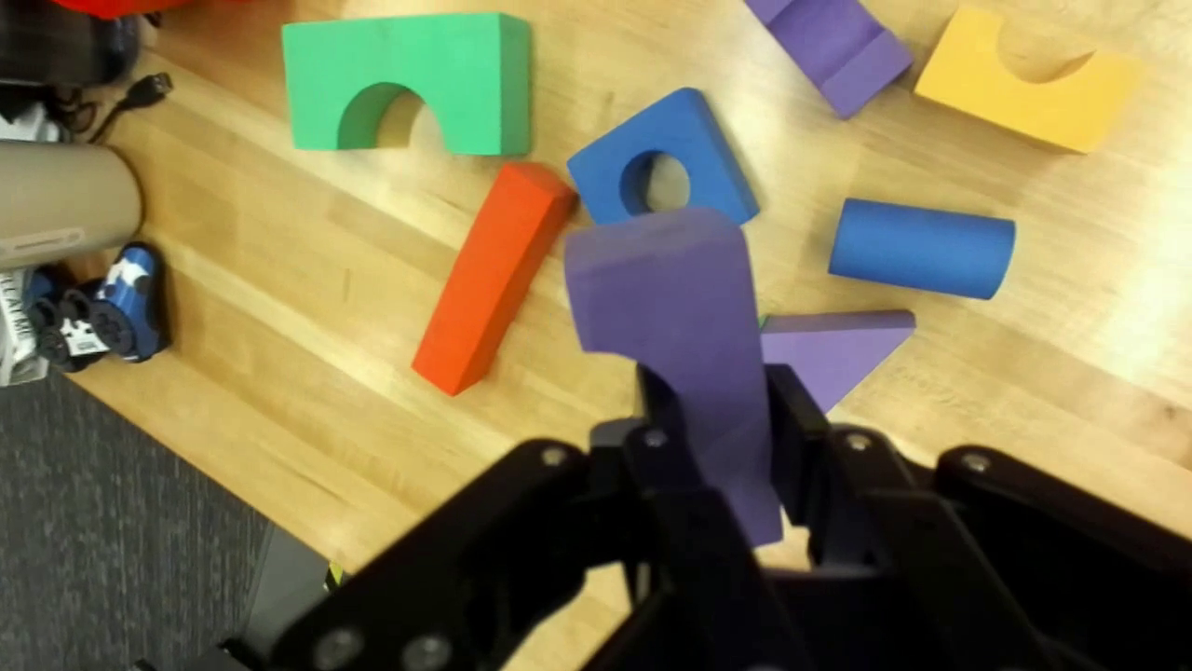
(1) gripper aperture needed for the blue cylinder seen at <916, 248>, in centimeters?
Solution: 3.6 cm wide.
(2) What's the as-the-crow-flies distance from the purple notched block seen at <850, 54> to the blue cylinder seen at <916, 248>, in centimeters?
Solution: approx 9.5 cm
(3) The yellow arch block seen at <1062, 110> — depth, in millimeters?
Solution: The camera is 286 mm from the yellow arch block seen at <1062, 110>.
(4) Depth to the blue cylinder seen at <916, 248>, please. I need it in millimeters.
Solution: Looks like 318 mm.
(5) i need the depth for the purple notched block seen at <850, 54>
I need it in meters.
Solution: 0.316 m.
